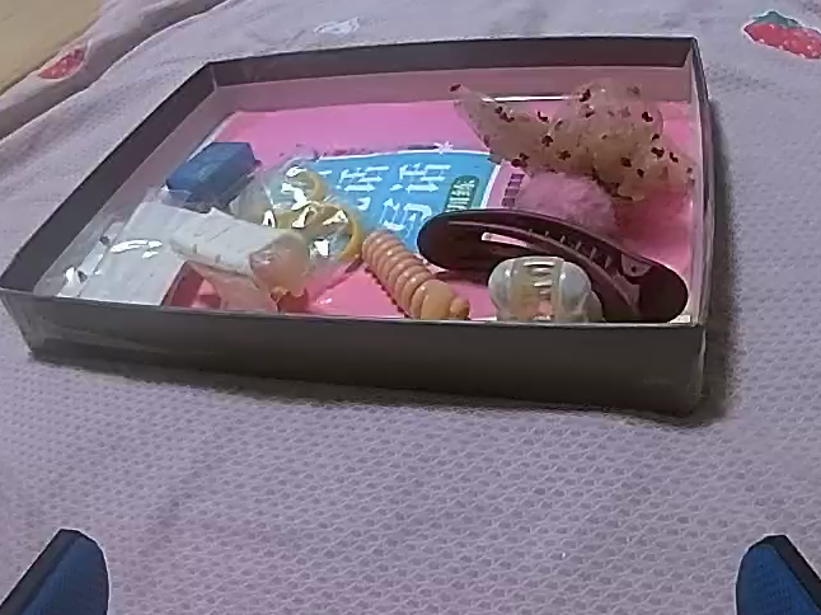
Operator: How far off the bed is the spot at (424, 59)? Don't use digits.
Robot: two centimetres
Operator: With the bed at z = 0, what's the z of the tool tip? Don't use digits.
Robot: nine centimetres
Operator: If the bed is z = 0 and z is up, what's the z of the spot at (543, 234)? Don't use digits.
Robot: two centimetres
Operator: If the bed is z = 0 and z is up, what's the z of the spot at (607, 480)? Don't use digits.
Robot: zero centimetres
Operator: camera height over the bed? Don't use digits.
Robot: twenty-one centimetres
